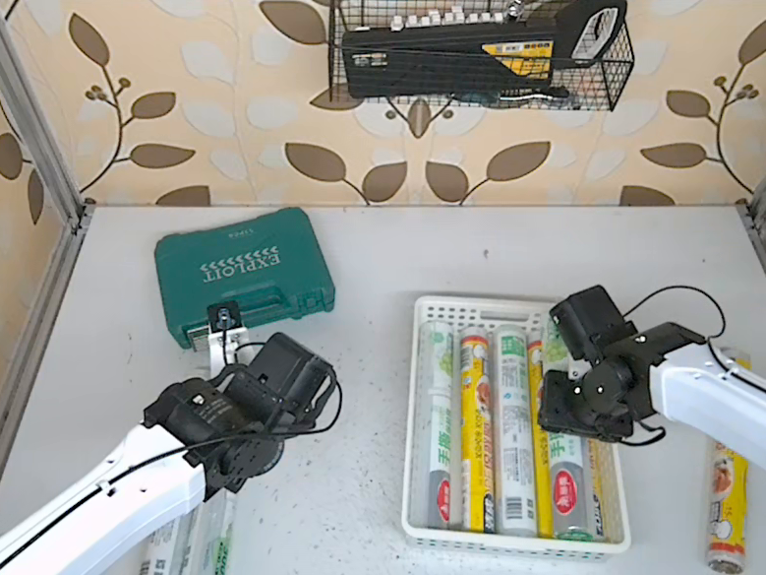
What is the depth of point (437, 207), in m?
1.260
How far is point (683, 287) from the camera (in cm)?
80.6
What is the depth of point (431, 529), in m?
0.846
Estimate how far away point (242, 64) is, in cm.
104.5
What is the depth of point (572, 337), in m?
0.756
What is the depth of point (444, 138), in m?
1.146
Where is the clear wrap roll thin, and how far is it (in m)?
(207, 528), 0.845 m
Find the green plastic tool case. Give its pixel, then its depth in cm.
(270, 266), 108.3 cm
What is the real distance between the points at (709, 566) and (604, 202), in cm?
60.9
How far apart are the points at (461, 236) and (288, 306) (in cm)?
37.4
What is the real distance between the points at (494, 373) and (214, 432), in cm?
52.6
